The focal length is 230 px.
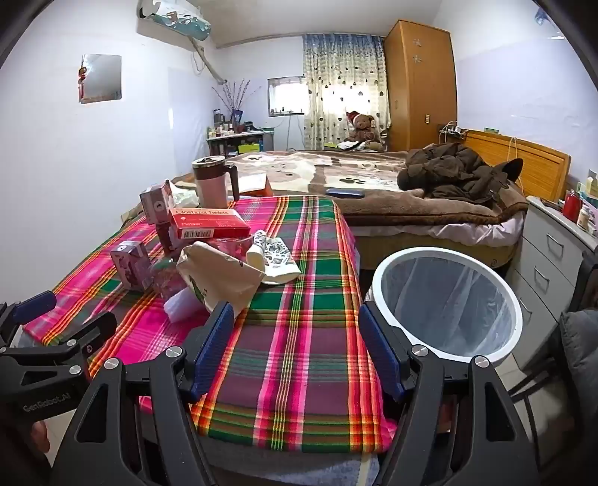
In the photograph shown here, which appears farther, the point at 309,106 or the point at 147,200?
the point at 309,106

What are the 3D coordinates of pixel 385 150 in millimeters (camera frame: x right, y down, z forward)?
(1124, -1194, 2473)

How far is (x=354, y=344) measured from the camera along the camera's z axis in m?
0.209

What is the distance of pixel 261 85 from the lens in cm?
234.1

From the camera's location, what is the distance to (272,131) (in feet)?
8.439

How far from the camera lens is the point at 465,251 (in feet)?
2.214

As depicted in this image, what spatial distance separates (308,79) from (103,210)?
8.226ft

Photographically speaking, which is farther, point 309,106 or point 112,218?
point 309,106

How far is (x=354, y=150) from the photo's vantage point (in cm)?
229.6

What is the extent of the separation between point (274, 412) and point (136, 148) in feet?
6.273

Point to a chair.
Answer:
(576,337)

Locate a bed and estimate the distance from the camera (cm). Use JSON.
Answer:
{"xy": [374, 176], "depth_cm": 116.0}

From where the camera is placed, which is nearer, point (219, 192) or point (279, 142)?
point (219, 192)

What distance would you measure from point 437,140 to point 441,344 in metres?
2.093

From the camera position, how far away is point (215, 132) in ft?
7.809

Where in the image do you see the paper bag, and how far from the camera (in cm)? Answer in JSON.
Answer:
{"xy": [217, 273], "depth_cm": 23.4}

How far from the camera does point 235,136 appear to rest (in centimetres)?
236.3

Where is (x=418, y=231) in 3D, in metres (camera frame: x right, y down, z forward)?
(0.416, -0.055, 0.683)

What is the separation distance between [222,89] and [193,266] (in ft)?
10.069

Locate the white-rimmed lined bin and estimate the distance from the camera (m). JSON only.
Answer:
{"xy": [449, 252], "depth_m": 0.334}

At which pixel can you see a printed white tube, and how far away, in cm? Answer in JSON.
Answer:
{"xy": [275, 258], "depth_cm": 33.2}

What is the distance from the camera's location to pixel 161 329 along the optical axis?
0.228 m

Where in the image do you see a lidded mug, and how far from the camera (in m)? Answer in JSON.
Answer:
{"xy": [213, 183], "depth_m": 0.523}
